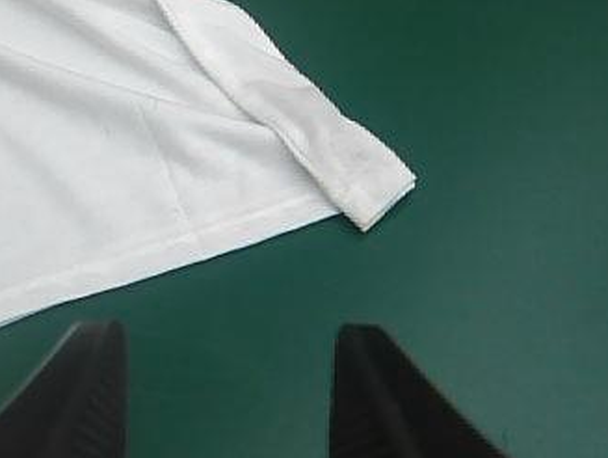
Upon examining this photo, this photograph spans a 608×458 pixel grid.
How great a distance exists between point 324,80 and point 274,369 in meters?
0.18

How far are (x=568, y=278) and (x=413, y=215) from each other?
80mm

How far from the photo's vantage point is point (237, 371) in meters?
0.44

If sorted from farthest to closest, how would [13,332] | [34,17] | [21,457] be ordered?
[34,17]
[13,332]
[21,457]

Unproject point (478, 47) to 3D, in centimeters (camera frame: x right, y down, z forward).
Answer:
(10.5, -10.9, 55.8)

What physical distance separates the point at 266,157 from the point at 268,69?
6.5 cm

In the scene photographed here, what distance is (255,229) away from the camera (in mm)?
482

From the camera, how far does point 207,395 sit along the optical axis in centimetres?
43.6

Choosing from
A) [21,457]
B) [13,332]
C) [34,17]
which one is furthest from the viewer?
[34,17]

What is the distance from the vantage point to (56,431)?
0.09m

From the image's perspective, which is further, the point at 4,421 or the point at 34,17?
the point at 34,17

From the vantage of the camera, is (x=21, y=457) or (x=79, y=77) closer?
(x=21, y=457)

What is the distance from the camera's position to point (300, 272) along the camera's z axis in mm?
471

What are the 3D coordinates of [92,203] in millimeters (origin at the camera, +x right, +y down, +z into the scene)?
(-114, -13, 488)

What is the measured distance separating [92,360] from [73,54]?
47.1cm

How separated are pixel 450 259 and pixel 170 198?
0.15 metres

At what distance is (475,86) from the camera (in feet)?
1.77

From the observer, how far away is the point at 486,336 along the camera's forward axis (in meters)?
0.46

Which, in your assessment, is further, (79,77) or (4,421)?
(79,77)

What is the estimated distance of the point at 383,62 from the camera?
55.0 cm

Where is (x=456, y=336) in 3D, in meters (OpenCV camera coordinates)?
(0.072, 0.050, 0.455)

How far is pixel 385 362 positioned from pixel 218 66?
0.44 metres

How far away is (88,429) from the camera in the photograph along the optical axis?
0.311 feet
